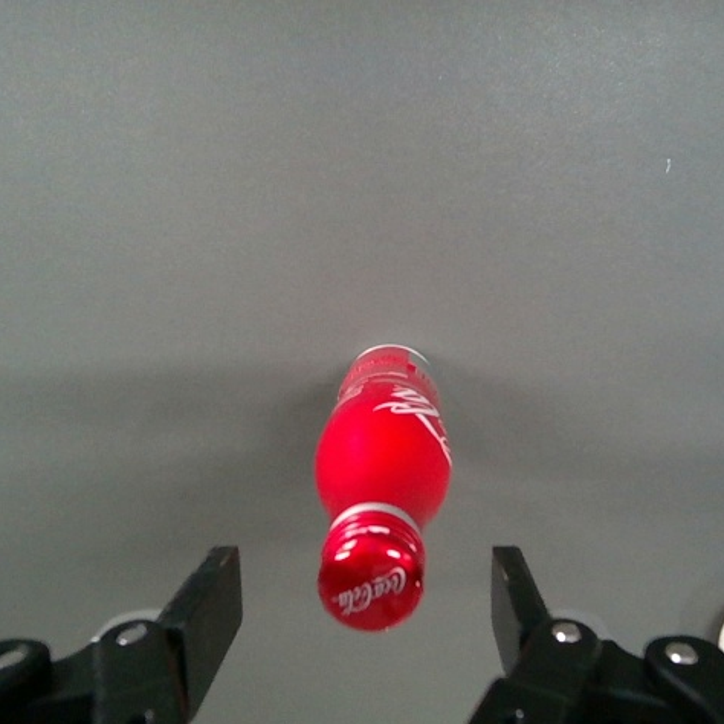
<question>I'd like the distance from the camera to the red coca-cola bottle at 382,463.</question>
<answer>approx. 17.9 cm</answer>
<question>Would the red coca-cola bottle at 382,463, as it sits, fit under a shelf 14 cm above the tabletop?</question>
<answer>no</answer>
